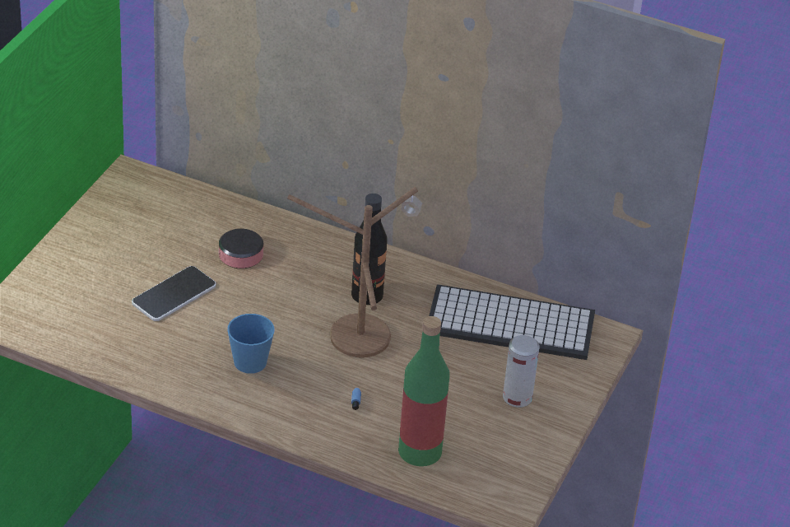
Input: Need depth of the cup at 250,342 from the camera. Use a full sentence.
Output: The cup at 250,342 is at a depth of 396 centimeters.
Input: closer to camera: the phone at 174,293 or pixel 685,468? Use a full sentence.
Output: Measured from the camera, the closer of the phone at 174,293 and pixel 685,468 is the phone at 174,293.
Input: Work out how far pixel 468,295 is from the bottle at 425,400. Use a full sentence.
Output: The direct distance between pixel 468,295 and the bottle at 425,400 works out to 47 centimeters.
